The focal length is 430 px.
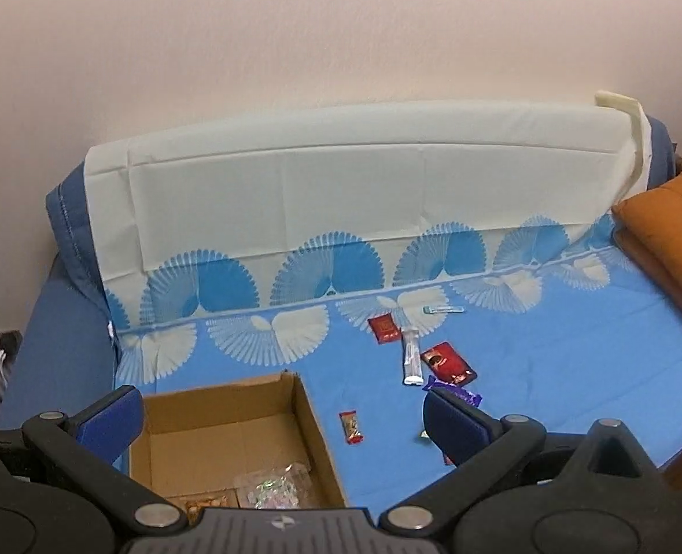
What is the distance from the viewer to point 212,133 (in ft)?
2.63

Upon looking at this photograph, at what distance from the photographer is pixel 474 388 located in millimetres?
815

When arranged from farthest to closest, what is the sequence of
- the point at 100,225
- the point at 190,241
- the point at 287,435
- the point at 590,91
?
the point at 590,91
the point at 190,241
the point at 100,225
the point at 287,435

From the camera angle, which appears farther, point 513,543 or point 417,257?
point 417,257

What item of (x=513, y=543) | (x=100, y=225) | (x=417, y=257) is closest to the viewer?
(x=513, y=543)

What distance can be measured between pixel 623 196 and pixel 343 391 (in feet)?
3.72

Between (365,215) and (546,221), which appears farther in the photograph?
(546,221)

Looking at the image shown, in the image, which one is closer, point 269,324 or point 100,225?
point 100,225

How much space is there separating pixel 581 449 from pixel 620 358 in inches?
39.90

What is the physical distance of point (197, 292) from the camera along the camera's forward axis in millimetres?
900

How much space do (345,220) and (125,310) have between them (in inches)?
20.52

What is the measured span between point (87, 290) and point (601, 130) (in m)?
1.46

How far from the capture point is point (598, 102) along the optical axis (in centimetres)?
120.1

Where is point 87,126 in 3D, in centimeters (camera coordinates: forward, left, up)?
(81.2, 56.7, 35.0)

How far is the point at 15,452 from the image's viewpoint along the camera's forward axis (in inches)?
2.79

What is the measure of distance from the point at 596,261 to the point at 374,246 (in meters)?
0.75

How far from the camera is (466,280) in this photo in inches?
43.05

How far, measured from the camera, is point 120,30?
2.400ft

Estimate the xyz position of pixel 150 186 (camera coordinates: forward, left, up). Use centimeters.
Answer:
(78.4, 37.5, 18.3)

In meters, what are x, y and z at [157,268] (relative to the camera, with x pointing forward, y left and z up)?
(0.844, 0.383, 0.020)

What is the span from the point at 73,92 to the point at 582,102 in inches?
57.70

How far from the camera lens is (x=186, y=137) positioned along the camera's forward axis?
0.79 metres

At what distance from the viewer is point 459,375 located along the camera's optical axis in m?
0.84
